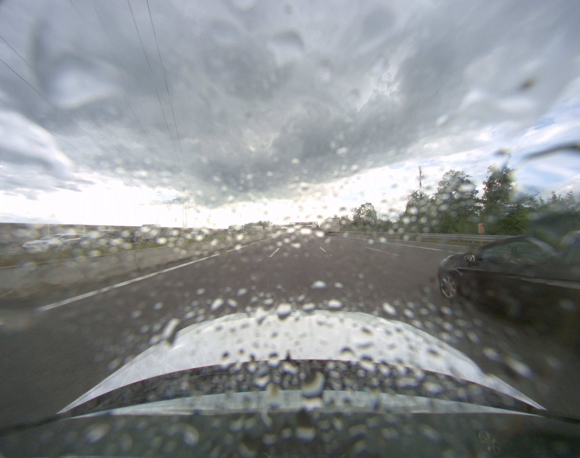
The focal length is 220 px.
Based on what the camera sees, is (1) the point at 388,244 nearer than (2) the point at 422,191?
Yes

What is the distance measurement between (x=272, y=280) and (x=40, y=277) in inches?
232

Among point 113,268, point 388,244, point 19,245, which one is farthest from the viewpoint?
point 19,245

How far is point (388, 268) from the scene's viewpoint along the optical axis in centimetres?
800

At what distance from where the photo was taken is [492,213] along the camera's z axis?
1247 inches

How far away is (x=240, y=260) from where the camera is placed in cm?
1100

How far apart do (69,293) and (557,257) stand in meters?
9.67

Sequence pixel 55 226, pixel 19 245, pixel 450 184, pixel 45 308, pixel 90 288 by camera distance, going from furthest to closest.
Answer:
pixel 450 184
pixel 55 226
pixel 19 245
pixel 90 288
pixel 45 308

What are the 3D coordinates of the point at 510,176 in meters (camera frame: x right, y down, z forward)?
(30.42, -7.16, 30.55)

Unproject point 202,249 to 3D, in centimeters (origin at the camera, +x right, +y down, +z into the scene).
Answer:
(-625, 148, 1483)

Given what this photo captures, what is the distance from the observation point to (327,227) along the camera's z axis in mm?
46749

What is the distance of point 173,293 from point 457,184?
2001 inches

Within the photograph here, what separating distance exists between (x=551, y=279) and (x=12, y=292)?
32.2 ft

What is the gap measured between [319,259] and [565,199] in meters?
20.5

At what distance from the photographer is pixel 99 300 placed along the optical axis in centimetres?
492

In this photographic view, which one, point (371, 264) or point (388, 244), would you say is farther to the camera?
point (388, 244)

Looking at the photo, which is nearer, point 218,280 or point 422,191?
point 218,280

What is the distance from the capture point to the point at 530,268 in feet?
9.62

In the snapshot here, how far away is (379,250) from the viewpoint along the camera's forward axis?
14590 mm

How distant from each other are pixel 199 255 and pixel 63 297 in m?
8.66

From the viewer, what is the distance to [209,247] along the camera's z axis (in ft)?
52.4

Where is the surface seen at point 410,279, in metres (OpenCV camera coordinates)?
(3.38, 1.48, 6.29)

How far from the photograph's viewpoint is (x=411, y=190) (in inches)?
2033
